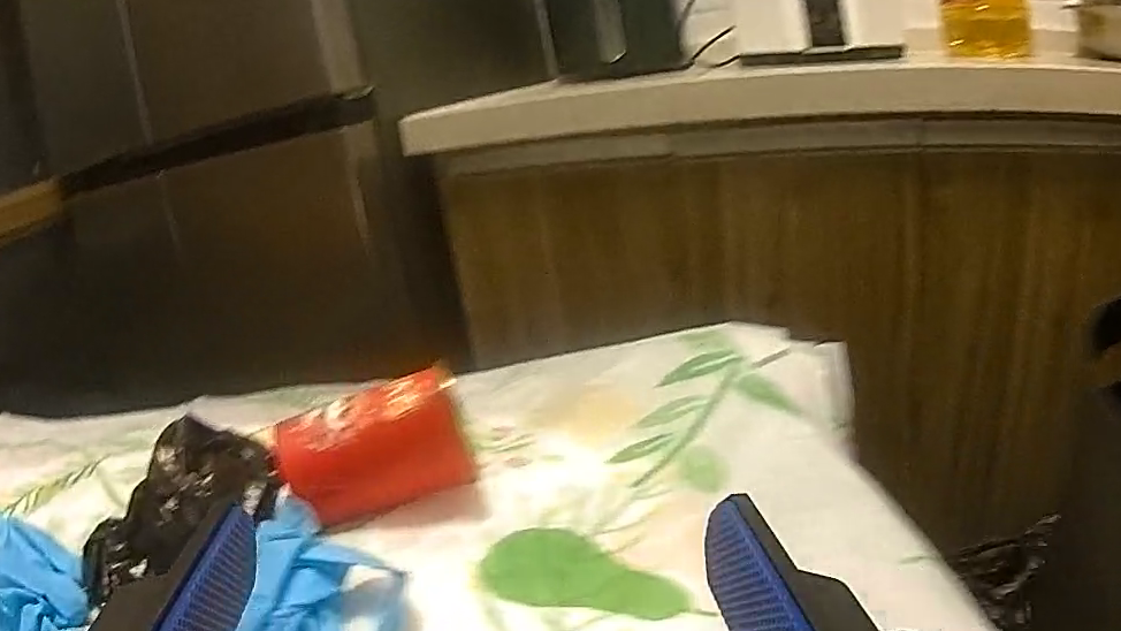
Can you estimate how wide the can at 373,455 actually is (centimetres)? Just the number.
5.6
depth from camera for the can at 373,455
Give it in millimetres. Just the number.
305
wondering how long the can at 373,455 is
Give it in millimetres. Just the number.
84
